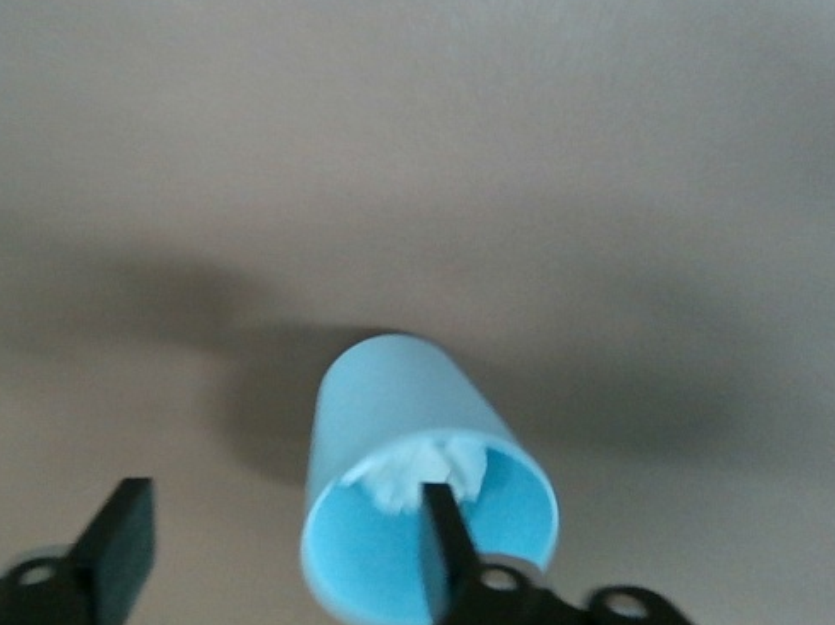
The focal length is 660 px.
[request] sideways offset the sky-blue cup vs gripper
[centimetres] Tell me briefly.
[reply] Looks like 3 cm right.
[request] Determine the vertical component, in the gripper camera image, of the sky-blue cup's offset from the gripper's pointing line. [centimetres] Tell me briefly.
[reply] You need 2 cm up.
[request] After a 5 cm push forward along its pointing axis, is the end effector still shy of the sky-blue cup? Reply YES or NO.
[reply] NO
